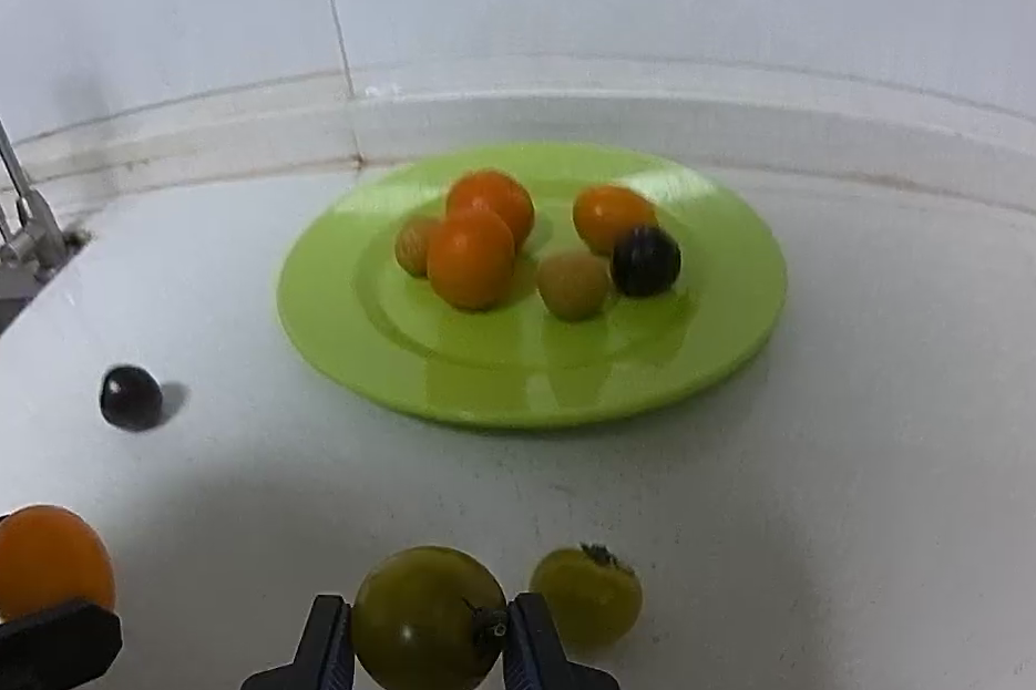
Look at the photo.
Q1. For the tap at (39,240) to come late in a sideways sweep across the picture, which side should the sweep start on, right or left?
A1. Right.

Q2. When rendering a z-buffer whose values increase with distance from the camera, which has the larger value, the large orange at (470,266) or the tap?
A2. The tap.

Q3. Which side edge of the image, right or left, would the tap reach first if pushed sideways along the shortest route out?
A3. Left.

Q4. A laser rangefinder at the camera fires one pulse that strikes both the tap and the small dark fruit at (648,260). Does the reflection off the tap come back earlier?
A4. No.

